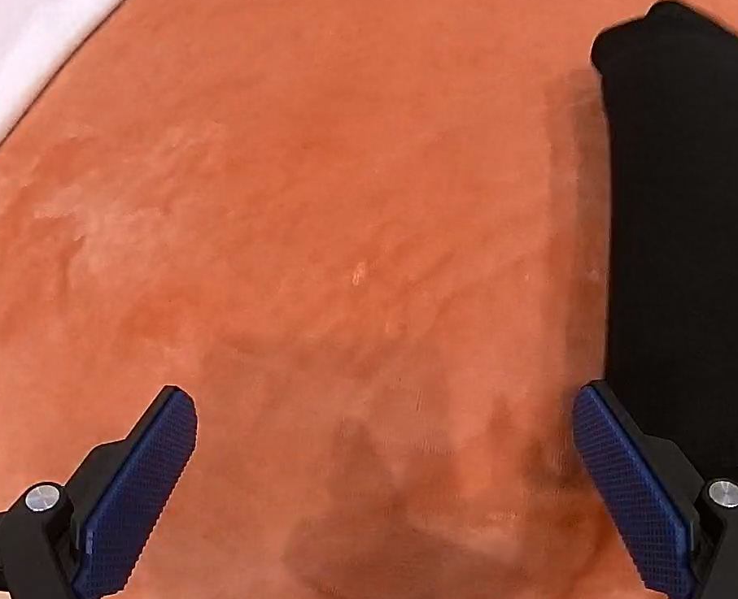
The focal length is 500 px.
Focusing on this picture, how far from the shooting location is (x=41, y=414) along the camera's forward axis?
0.19 m

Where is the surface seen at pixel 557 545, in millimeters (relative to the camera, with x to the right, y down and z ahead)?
(59, 81, 140)

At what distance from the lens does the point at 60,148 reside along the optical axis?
0.993ft

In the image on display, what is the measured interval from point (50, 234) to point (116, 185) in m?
0.05

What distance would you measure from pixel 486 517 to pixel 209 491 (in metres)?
0.10

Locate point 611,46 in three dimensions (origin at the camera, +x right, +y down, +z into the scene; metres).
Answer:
(0.123, -0.126, 0.209)

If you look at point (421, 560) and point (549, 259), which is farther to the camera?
point (549, 259)

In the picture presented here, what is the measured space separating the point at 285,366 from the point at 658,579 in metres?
0.15

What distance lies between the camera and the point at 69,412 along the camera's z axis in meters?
0.19

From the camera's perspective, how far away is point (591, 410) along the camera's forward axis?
110 mm

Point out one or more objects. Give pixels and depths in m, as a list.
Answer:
- orange blanket [343, 114]: 0.263 m

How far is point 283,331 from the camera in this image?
0.20m

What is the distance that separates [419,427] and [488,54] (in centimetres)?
22.6

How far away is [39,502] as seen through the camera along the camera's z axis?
0.225 ft

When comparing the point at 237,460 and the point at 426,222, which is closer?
the point at 237,460

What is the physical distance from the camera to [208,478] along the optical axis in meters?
0.17

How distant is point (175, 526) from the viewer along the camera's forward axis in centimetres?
16.0

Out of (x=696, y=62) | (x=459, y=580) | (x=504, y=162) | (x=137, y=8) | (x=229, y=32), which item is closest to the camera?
(x=459, y=580)
